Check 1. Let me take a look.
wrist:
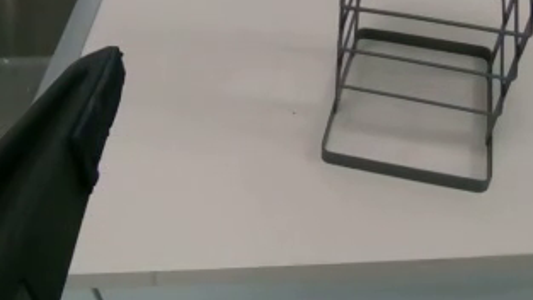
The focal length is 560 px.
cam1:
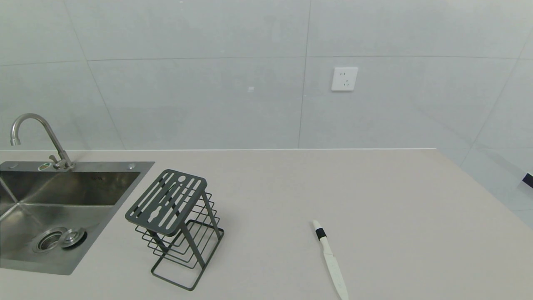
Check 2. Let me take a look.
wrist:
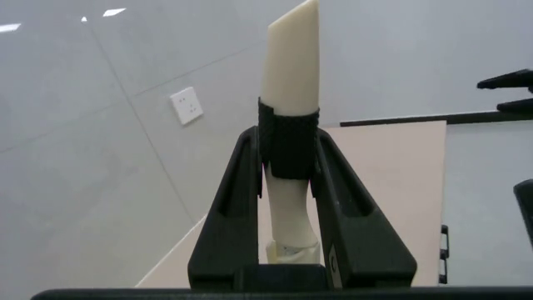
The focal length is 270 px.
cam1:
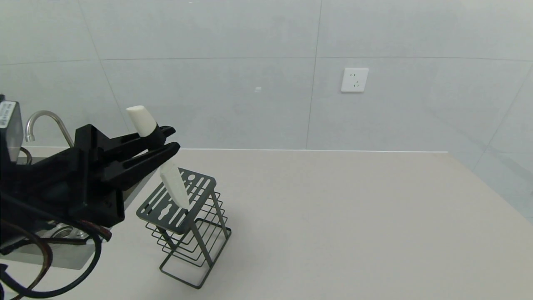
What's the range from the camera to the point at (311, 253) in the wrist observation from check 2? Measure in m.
0.119 metres from the camera.
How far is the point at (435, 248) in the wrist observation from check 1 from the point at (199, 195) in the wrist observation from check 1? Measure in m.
Straight line: 0.149 metres.
